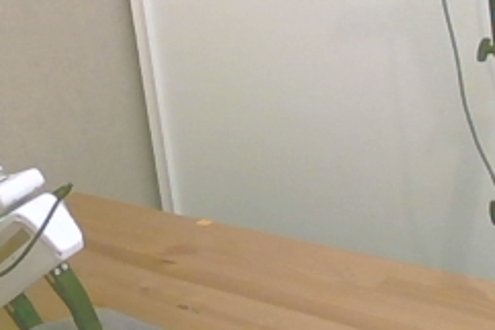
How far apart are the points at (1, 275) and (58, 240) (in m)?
0.118
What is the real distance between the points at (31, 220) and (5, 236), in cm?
6.2
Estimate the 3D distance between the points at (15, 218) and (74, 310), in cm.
11.7
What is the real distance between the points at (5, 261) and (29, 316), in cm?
7.9
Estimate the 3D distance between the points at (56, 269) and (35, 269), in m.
0.024
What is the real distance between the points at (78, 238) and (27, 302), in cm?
14.0
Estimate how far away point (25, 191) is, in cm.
85.0
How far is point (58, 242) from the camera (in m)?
0.827
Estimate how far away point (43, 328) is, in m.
0.925
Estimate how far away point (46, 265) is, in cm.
84.9
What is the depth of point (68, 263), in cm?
86.6
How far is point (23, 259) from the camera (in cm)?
86.8
